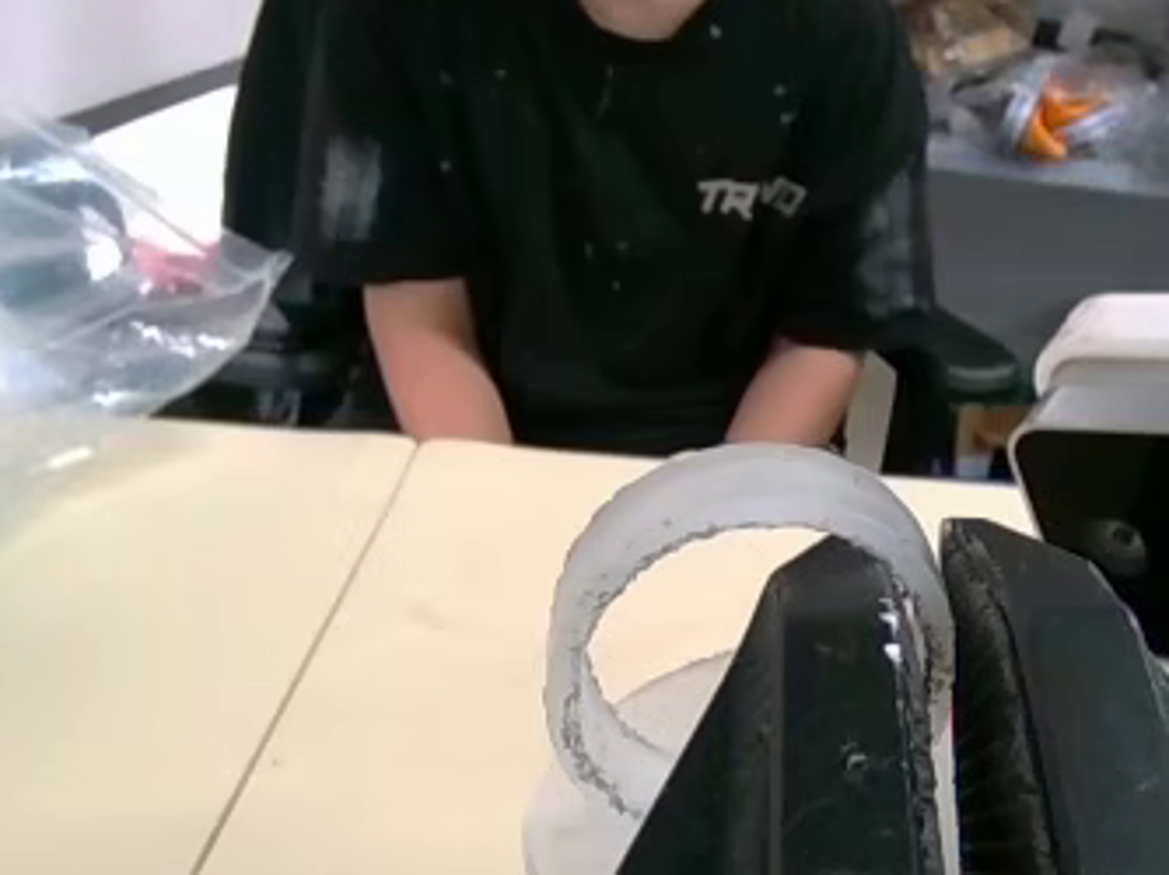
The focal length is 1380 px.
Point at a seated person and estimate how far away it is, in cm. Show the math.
Pixel: (589, 43)
Edges: (320, 38), (901, 38)
Size in the image = 901 − 320 = 581 px
True size ≈ 38.1 cm
Depth = focal length × true size / size in the image = 1380 × 38.1 / 581 = 90.5 cm
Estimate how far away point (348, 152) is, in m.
0.900
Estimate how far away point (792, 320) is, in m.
0.954
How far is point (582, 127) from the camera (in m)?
0.895
